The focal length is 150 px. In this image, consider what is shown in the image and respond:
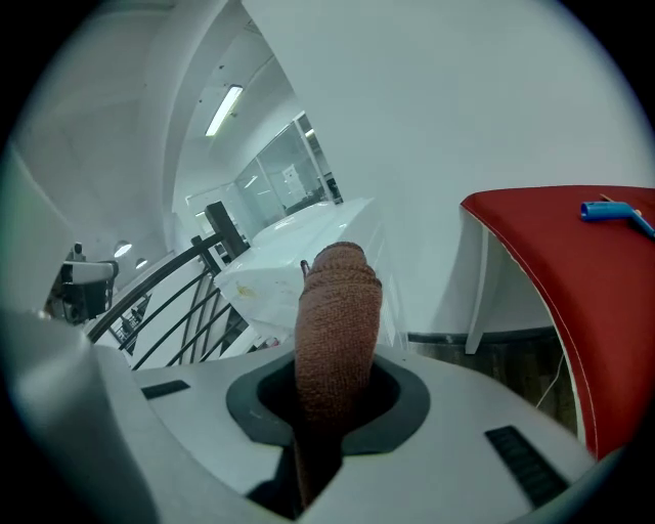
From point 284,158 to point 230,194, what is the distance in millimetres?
2019

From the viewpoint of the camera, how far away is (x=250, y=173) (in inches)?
124.38

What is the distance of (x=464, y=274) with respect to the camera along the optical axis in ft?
1.49

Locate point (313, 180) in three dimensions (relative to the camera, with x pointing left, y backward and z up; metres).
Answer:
(0.299, -2.629, 1.523)

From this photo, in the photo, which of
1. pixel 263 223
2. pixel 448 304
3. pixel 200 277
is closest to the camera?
pixel 448 304

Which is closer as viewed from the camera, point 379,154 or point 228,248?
point 379,154

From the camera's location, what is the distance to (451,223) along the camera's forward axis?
0.40 metres

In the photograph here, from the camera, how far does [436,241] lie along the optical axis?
453 millimetres

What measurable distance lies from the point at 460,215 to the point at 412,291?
34.7cm

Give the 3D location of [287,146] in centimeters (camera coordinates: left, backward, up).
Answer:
(80.5, -244.6, 219.3)

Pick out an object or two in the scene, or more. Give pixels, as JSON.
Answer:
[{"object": "rolled brown cloth", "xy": [338, 316]}]

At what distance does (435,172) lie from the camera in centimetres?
35.2

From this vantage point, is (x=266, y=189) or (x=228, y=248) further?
(x=266, y=189)

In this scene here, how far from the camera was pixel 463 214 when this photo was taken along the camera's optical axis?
1.206ft

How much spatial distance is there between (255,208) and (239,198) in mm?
602

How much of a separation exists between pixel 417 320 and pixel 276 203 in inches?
139.09

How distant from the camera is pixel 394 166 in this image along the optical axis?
1.308 feet

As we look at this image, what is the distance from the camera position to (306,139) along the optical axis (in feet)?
7.27
